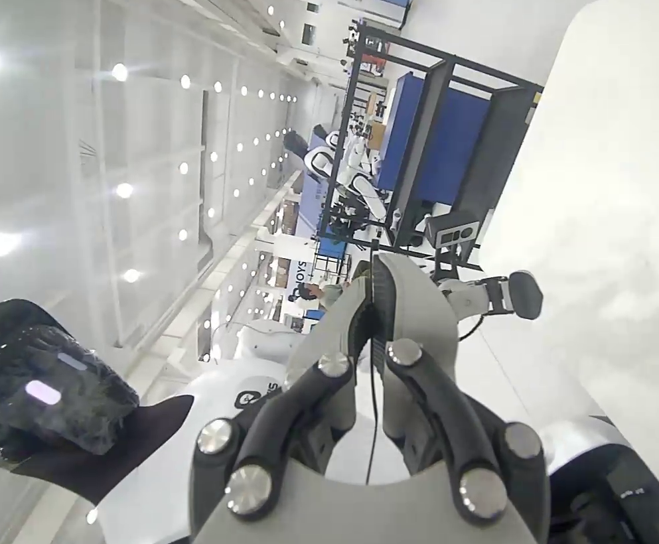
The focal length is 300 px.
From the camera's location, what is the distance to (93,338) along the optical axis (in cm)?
375.1

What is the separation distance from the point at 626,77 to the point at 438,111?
0.837 meters

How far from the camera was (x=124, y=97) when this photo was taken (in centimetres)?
355.3

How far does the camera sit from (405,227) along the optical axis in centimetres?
137.8

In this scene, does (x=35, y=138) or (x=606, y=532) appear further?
(x=35, y=138)

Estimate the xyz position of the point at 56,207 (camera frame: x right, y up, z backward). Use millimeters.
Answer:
(-2408, 581, -3118)

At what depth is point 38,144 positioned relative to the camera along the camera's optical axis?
9.450 ft

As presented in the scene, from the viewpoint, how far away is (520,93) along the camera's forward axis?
1.145 m

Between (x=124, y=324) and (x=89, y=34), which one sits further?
(x=124, y=324)

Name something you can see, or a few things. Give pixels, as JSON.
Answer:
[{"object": "zip tie", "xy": [376, 424]}]

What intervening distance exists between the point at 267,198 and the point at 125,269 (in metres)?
2.700

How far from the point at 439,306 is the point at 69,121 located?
3.991m

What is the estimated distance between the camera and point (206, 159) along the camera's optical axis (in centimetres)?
512.3

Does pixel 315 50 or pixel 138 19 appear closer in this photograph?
pixel 138 19

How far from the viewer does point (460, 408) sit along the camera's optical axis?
0.216 ft

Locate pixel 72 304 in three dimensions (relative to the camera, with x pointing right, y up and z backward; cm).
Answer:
(-251.0, -32.5, -344.7)

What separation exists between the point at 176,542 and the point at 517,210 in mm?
780

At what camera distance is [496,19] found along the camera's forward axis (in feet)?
7.201
